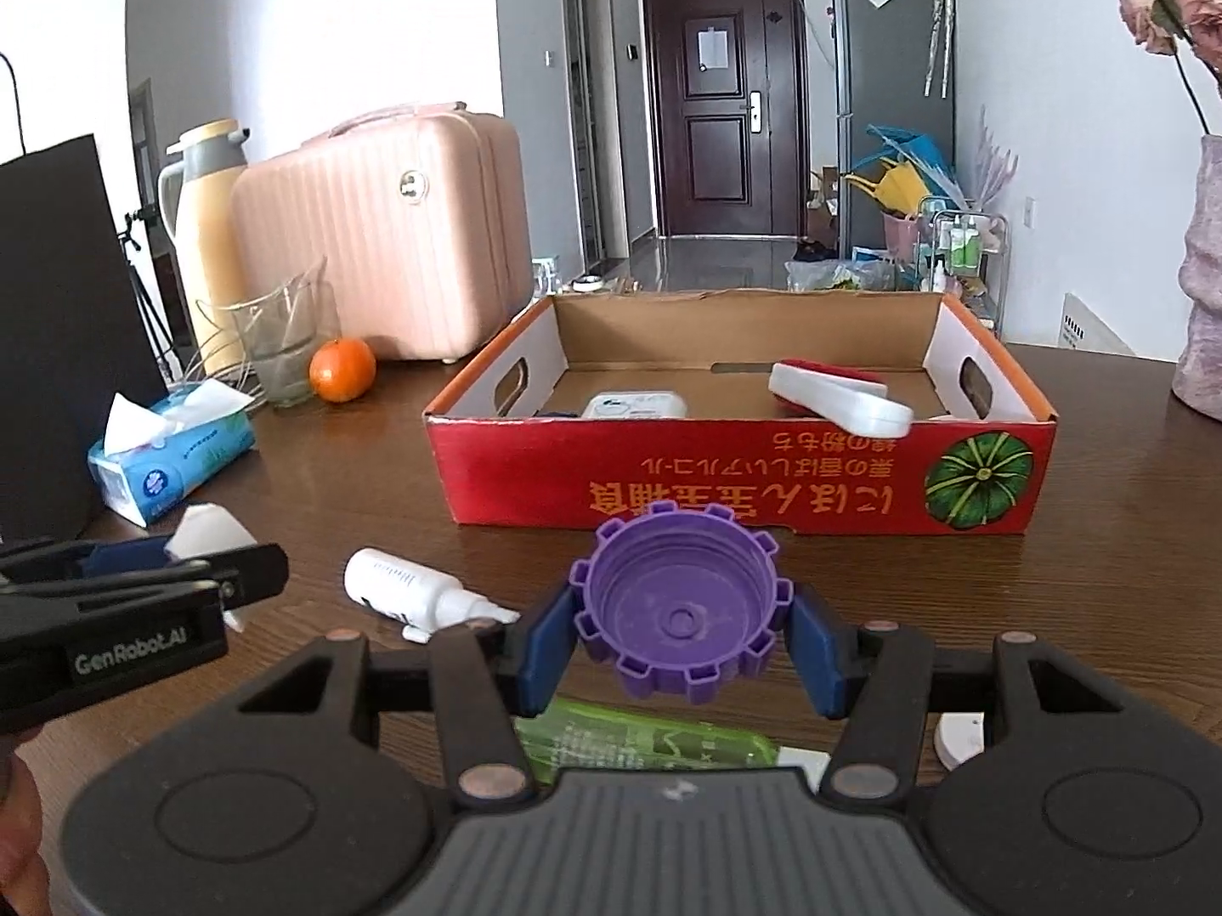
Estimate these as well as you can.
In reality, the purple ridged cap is 4.6 cm wide.
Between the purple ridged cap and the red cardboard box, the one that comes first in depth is the purple ridged cap.
